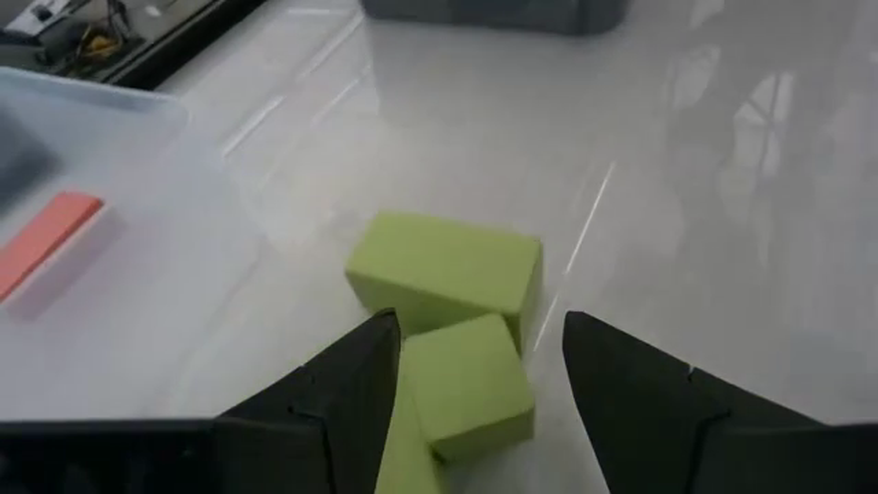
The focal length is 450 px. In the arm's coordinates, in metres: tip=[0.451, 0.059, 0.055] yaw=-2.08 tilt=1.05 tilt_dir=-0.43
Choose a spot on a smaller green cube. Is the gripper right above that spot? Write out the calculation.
Smaller green cube: pixel (467, 384)
Where the gripper would land: (487, 357)
Error right in the image ≈ -0.006 m
Error up in the image ≈ -0.007 m
Image right, in the arm's axes = (cos(yaw), sin(yaw)) = (cos(-2.08), sin(-2.08)) = (-0.487, -0.873)
Image up, in the arm's axes = (-sin(yaw), cos(yaw)) = (0.873, -0.487)
Move = error right · image right + error up · image up = -0.006 · (-0.487, -0.873) + (-0.007) · (0.873, -0.487) = (-0.003, 0.009) m
New position = tip + move = (0.451, 0.059) + (-0.003, 0.009) = (0.448, 0.068) m
Length of the move = √((-0.003)² + 0.009²) = 0.009 m
Lined up (within 0.02 m)? 0.009 < 0.02, so yes
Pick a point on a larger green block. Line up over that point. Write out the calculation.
Larger green block: pixel (446, 276)
Where the gripper would land: (487, 357)
Error right in the image ≈ -0.010 m
Error up in the image ≈ 0.026 m
Image right, in the arm's axes = (cos(yaw), sin(yaw)) = (cos(-2.08), sin(-2.08)) = (-0.487, -0.873)
Image up, in the arm's axes = (-sin(yaw), cos(yaw)) = (0.873, -0.487)
Move = error right · image right + error up · image up = -0.010 · (-0.487, -0.873) + 0.026 · (0.873, -0.487) = (0.028, -0.004) m
New position = tip + move = (0.451, 0.059) + (0.028, -0.004) = (0.479, 0.055) m
Length of the move = √(0.028² + (-0.004)²) = 0.028 m
Lined up before the move (within 0.02 m)? 0.028 ≥ 0.02, so no
